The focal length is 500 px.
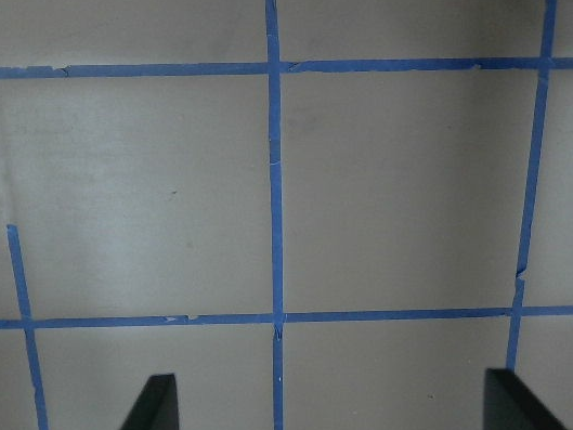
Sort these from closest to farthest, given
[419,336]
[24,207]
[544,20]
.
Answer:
[544,20]
[24,207]
[419,336]

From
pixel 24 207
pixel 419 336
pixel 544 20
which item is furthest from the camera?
pixel 419 336

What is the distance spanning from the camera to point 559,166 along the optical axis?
0.463 meters

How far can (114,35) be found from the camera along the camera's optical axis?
425mm

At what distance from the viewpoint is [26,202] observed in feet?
1.526

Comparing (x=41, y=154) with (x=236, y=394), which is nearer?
(x=41, y=154)

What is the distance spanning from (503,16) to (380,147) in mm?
151

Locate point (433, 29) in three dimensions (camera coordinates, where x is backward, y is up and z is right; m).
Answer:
(-0.427, 0.159, 0.126)

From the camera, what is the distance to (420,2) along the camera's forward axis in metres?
0.421

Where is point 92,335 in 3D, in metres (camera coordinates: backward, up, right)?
(-0.505, -0.119, -0.192)

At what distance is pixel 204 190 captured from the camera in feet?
1.524

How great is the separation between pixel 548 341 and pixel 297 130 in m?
0.337

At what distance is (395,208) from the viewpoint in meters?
0.473

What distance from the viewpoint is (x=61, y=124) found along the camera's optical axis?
0.445 m

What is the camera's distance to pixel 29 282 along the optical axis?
488 mm

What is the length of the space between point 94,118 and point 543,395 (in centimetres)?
52.9

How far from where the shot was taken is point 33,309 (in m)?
0.496

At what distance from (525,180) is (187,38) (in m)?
0.332

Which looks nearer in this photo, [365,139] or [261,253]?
[365,139]

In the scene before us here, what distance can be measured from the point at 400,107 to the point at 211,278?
23.8 cm

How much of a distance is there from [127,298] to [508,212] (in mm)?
375

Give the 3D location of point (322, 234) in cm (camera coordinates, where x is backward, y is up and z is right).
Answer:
(-47.9, -1.8, 3.4)

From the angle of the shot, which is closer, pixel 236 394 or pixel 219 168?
pixel 219 168
